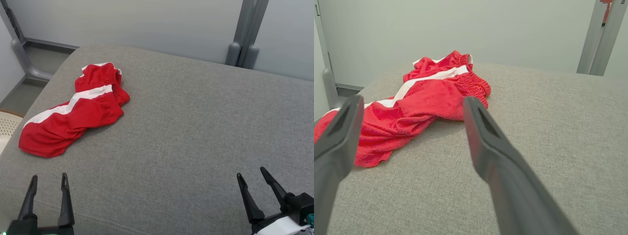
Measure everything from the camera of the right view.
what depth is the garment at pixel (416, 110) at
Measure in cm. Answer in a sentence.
From the lens, the garment at pixel (416, 110) is about 32.0 cm away.

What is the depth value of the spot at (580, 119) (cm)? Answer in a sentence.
The spot at (580, 119) is at a depth of 40.1 cm.

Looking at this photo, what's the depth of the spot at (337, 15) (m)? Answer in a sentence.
The camera sees the spot at (337, 15) at a depth of 0.893 m.

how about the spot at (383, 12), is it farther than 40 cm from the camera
yes

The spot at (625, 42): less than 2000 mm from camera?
yes

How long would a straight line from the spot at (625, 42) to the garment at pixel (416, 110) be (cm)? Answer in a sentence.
Taking depth into account, the spot at (625, 42) and the garment at pixel (416, 110) are 74.1 cm apart.

